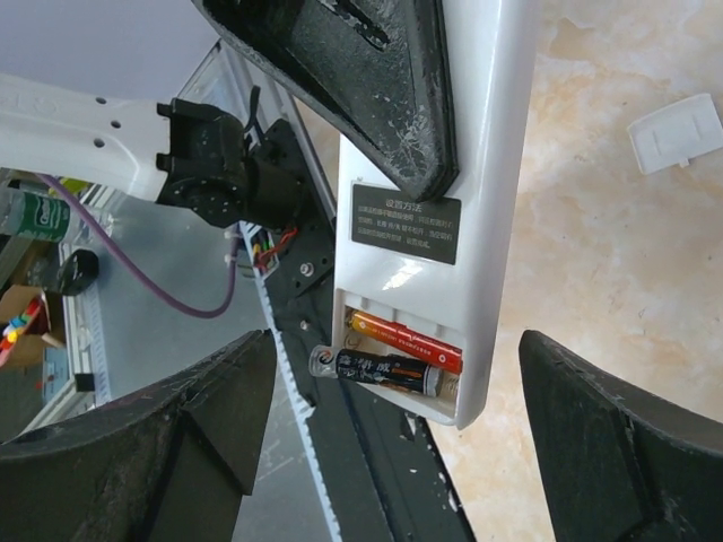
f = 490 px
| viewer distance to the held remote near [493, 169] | 11 centimeters |
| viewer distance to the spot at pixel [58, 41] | 61 centimeters |
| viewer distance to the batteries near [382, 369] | 15 centimeters |
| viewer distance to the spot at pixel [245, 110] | 60 centimeters |
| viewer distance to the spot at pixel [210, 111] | 42 centimeters |
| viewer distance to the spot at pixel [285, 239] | 50 centimeters |
